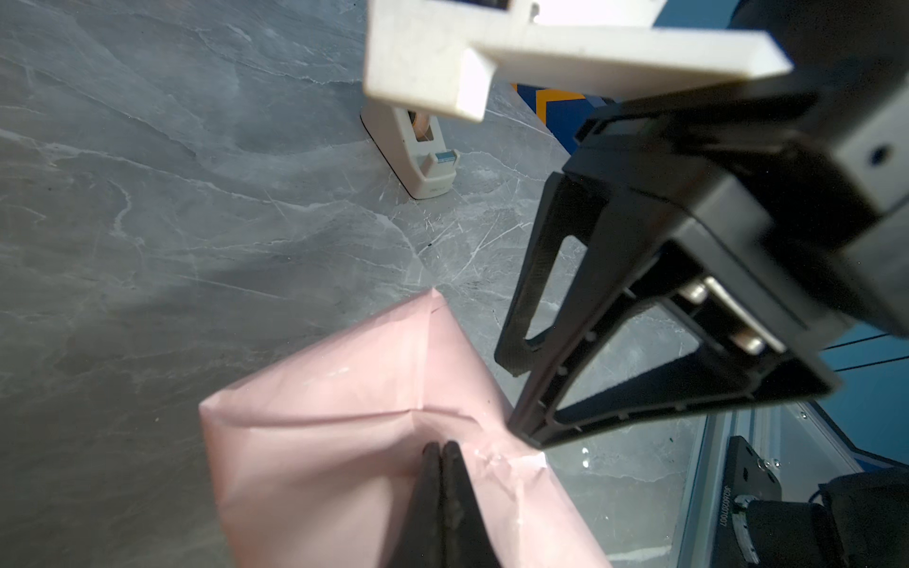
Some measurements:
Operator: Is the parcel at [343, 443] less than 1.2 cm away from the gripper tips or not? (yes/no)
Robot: No
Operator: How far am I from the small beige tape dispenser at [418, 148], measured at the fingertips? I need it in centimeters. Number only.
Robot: 27.7
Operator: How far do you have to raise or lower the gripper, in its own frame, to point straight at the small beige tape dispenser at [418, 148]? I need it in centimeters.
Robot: 5.5 up
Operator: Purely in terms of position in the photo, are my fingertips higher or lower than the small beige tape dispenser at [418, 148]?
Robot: Lower
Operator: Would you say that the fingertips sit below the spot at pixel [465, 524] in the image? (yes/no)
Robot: No
